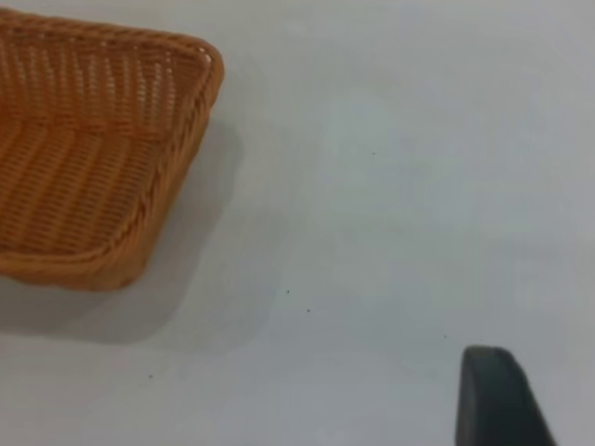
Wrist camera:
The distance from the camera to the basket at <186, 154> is 46 centimeters.
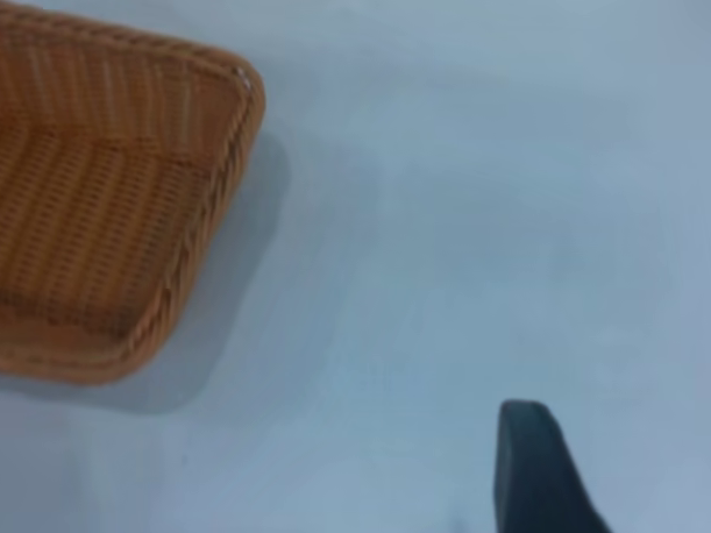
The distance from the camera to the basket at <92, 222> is 44 centimeters.
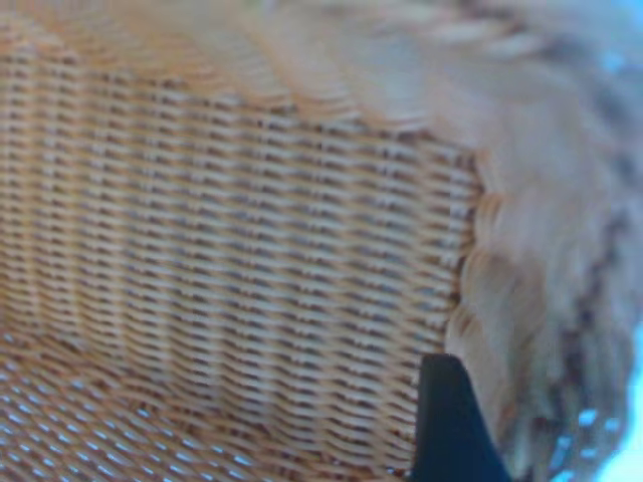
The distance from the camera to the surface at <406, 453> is 22 centimeters.
